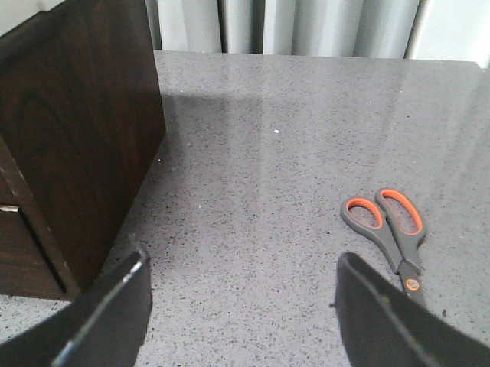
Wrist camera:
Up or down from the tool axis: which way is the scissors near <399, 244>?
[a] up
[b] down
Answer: b
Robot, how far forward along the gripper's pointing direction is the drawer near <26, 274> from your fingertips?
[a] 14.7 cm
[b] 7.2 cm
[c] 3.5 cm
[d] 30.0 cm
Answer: a
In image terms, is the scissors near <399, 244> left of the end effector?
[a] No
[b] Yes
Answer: a
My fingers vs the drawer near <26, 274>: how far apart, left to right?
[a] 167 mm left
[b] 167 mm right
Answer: a
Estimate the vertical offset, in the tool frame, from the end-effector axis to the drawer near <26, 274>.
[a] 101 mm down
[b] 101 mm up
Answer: a
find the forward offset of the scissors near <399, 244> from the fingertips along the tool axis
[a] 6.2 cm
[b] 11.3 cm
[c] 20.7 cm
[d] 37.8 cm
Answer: c
